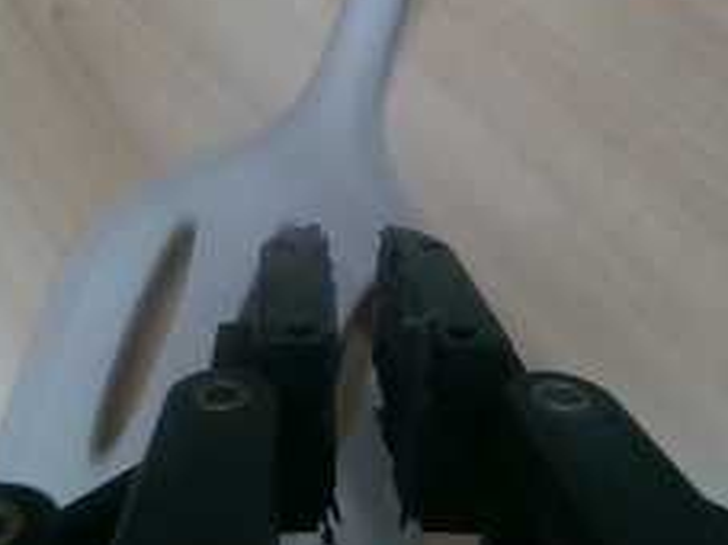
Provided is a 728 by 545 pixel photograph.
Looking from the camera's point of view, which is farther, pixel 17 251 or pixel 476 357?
pixel 17 251

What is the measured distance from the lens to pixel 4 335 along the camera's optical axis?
13.3cm

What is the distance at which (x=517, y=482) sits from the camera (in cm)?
7.0

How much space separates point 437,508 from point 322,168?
8.7cm

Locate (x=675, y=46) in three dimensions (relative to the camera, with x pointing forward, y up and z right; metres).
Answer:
(0.180, 0.056, 0.076)

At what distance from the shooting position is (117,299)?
0.416 ft

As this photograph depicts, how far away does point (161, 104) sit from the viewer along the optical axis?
156 mm

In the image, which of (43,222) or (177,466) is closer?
(177,466)

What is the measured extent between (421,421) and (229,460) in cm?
2.5

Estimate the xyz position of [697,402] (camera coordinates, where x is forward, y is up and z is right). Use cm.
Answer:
(14.9, -2.6, 6.6)

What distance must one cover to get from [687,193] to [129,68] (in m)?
0.131

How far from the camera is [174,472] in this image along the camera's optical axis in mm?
60

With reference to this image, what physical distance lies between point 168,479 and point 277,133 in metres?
0.110

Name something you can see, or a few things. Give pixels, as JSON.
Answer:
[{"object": "pale slotted spatula", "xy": [245, 258]}]

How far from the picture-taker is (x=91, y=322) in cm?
12.7

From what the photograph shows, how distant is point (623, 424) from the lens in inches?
2.79

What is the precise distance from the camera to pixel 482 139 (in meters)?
0.164
